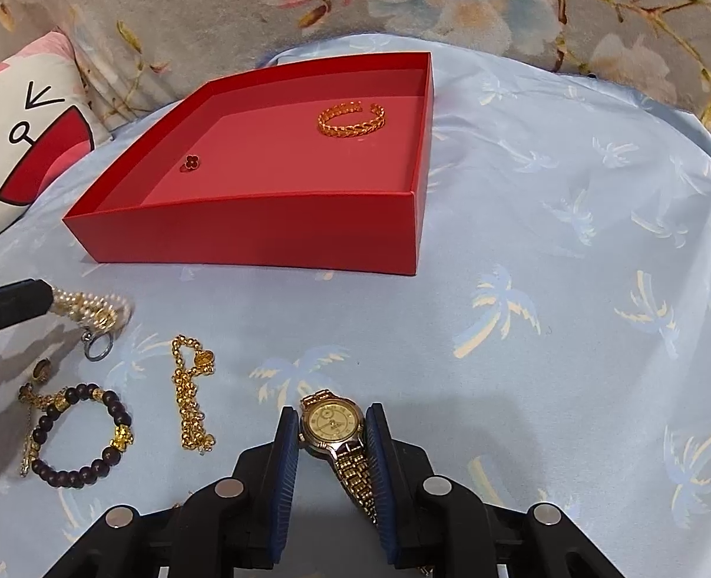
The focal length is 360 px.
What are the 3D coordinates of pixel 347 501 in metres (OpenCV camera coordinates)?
(-0.002, 0.070, 0.107)

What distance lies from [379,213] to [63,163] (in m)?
0.550

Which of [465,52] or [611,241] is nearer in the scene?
[611,241]

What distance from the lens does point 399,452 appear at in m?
0.092

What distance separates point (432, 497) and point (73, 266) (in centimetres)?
31.0

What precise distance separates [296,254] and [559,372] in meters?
0.136

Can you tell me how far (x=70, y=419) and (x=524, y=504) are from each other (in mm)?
207

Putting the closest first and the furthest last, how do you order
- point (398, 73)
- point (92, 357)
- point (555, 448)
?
point (555, 448) < point (92, 357) < point (398, 73)

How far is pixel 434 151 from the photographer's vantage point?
267mm

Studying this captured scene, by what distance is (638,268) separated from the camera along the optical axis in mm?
166

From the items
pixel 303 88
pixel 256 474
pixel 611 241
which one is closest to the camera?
pixel 256 474

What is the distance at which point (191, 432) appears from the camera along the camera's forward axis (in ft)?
0.424

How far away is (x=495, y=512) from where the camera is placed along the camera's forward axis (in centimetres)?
6.9

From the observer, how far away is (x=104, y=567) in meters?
0.041

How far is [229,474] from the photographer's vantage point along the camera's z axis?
0.116 metres

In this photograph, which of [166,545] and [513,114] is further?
[513,114]

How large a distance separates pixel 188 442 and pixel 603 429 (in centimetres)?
16.5

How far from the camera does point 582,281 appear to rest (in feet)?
0.541

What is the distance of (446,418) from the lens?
125 millimetres

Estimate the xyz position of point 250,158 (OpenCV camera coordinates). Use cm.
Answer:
(-8.7, -11.3, 28.8)

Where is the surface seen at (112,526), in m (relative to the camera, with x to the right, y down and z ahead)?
(-0.052, 0.050, 0.053)

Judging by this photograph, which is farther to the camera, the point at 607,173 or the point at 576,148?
the point at 576,148

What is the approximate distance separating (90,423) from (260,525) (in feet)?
0.423
